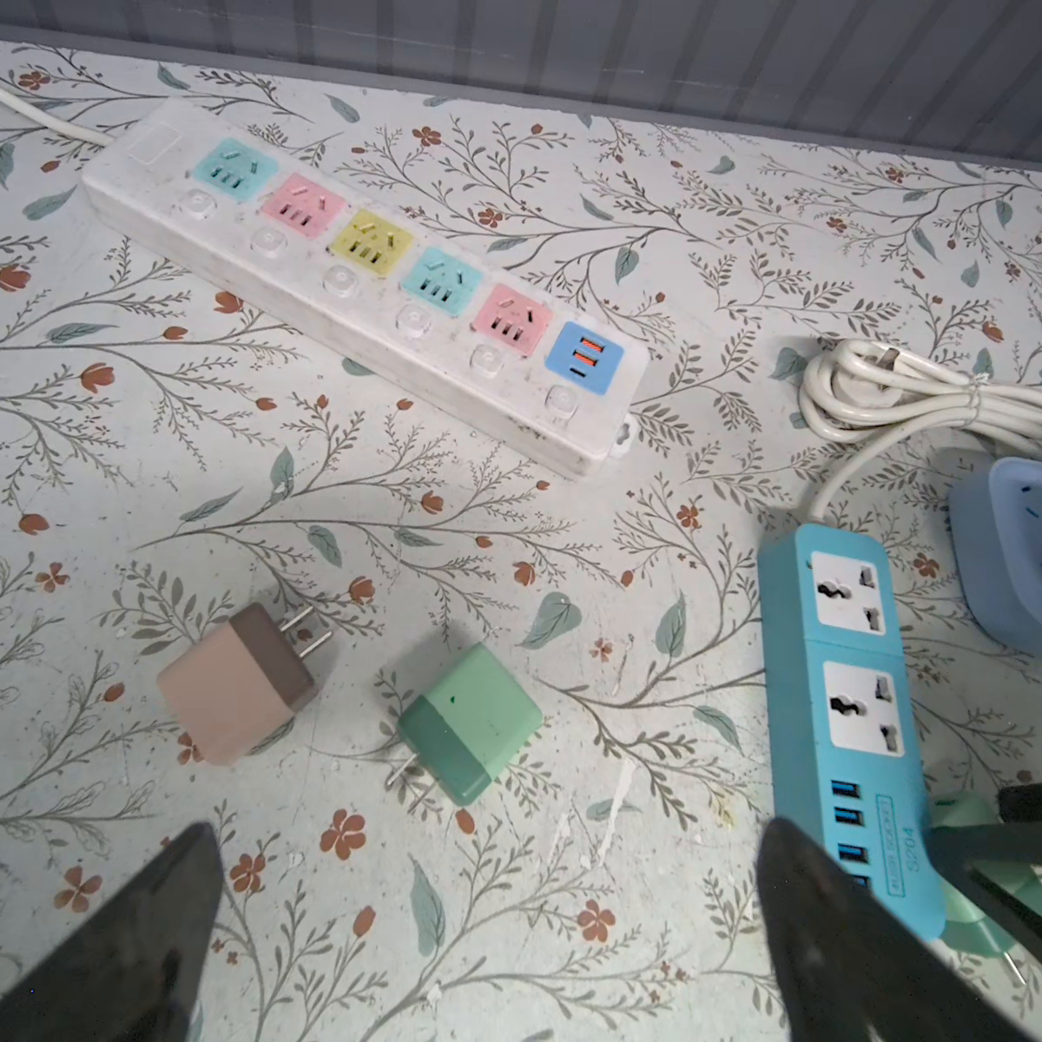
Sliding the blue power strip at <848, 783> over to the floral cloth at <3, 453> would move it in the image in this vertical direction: up.
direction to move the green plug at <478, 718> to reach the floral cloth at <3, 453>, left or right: left
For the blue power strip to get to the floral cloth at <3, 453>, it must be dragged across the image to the left.
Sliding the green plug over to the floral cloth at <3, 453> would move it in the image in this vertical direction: up.
